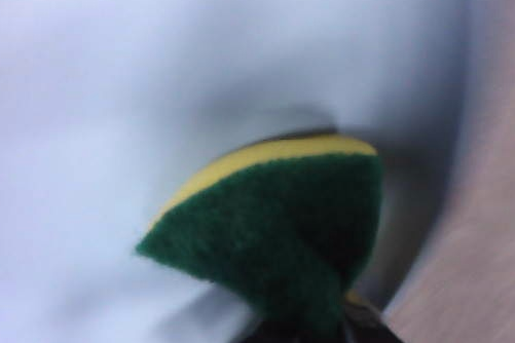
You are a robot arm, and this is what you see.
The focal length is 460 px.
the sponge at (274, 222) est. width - 0.067 m
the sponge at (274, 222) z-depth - 0.138 m
